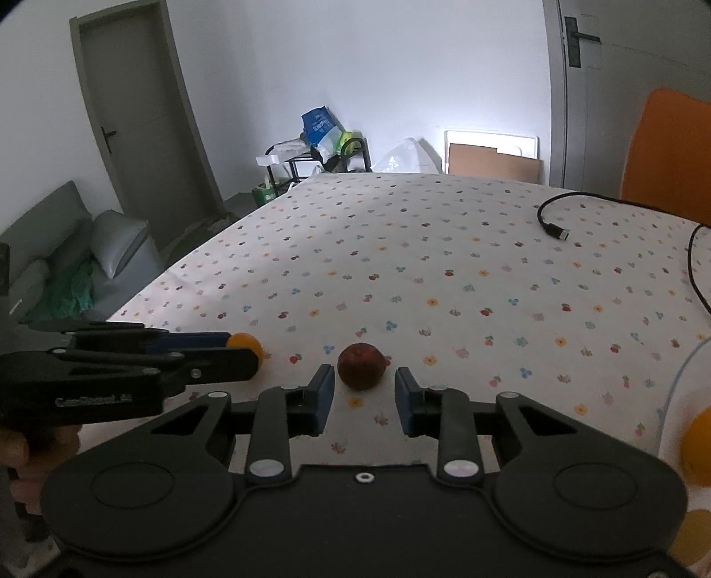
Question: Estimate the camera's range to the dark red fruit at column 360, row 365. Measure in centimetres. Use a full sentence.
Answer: From the viewpoint of this photo, the dark red fruit at column 360, row 365 is 17.3 centimetres away.

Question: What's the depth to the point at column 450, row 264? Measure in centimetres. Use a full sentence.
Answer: The point at column 450, row 264 has a depth from the camera of 25.3 centimetres.

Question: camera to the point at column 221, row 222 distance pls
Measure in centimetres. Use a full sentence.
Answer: In this image, the depth of the point at column 221, row 222 is roughly 234.9 centimetres.

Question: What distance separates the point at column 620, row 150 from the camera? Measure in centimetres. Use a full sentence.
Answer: In this image, the depth of the point at column 620, row 150 is roughly 103.8 centimetres.

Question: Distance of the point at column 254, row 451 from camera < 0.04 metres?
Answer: no

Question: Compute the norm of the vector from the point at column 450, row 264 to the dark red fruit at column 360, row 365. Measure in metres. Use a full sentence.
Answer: The vector from the point at column 450, row 264 to the dark red fruit at column 360, row 365 has a length of 0.121 metres.

